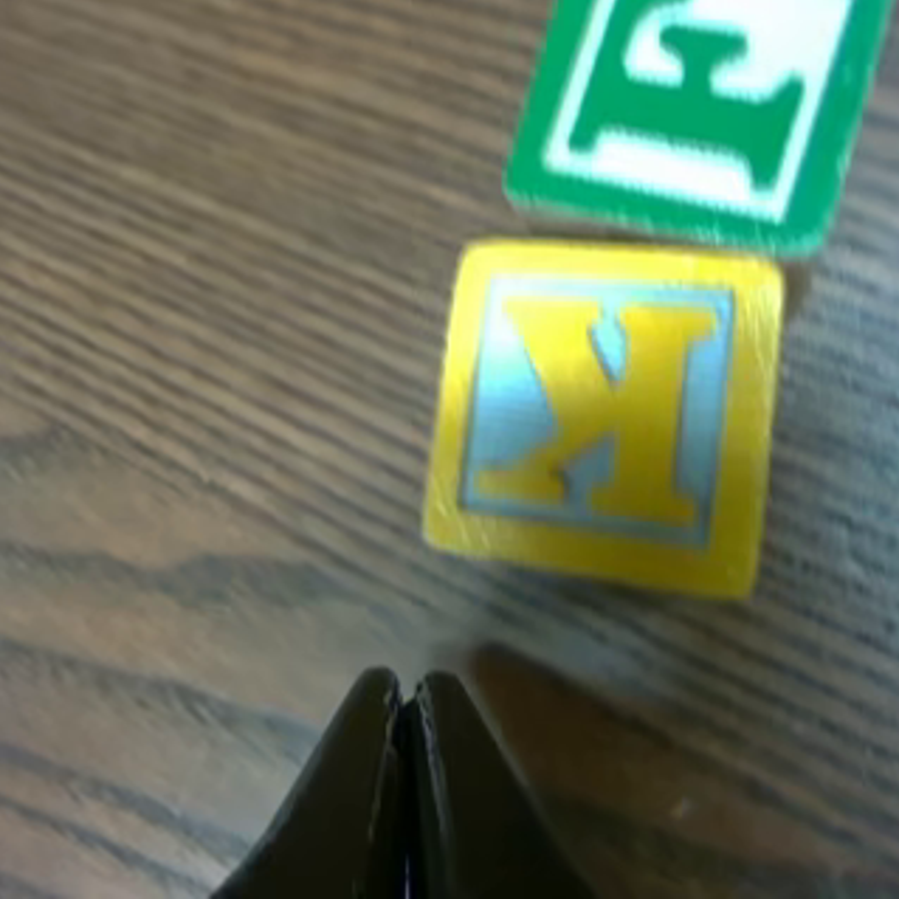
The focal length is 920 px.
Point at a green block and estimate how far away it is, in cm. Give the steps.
Pixel: (683, 142)
Opposite edges: (544, 44), (862, 109)
Size in the image = sqrt((862 - 544)^2 + (109 - 44)^2) = 325 px
True size: about 2.9 cm
Distance = focal length * true size / size in the image = 920 * 2.9 / 325 = 8.2 cm
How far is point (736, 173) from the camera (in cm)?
8.2
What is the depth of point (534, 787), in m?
0.108
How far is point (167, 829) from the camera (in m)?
0.123
